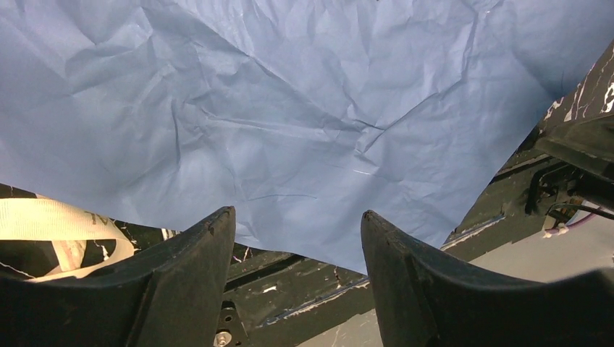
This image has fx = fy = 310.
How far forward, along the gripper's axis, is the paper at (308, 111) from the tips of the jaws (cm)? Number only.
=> 11.1
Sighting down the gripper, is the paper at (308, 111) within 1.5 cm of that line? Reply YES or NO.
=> NO
